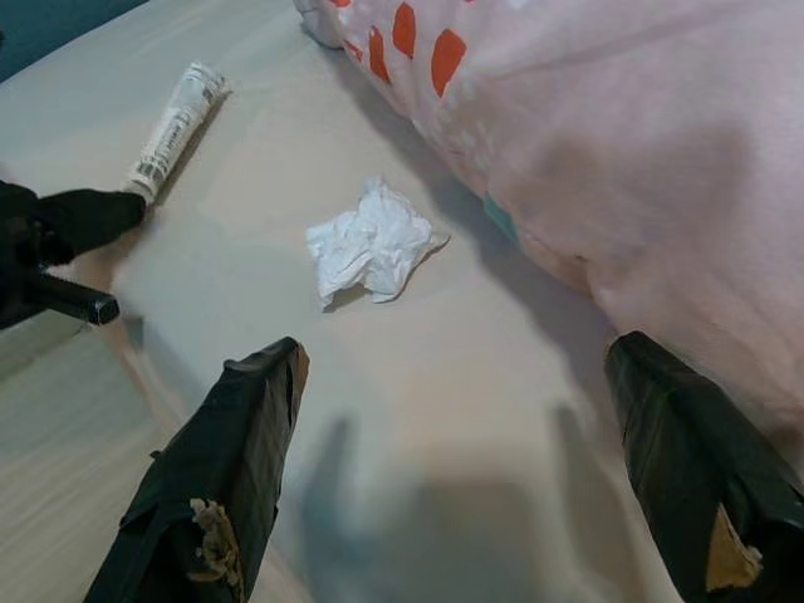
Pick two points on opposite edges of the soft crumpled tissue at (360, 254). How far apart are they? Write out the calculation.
Real size ≈ 5.6 cm
Endpoints: (319, 297), (409, 204)
Apparent size = √((409 − 319)² + (297 − 204)²) = 129 px
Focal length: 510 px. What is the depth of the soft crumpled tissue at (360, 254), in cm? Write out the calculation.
Distance = focal length × real size ÷ apparent size = 510 × 5.6 ÷ 129 = 22.1 cm
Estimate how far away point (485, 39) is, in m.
0.139
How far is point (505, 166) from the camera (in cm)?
14.7
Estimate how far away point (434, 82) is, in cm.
18.0
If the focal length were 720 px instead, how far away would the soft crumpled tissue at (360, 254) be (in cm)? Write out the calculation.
Distance = focal length × real size ÷ apparent size = 720 × 5.6 ÷ 129 = 31.3 cm
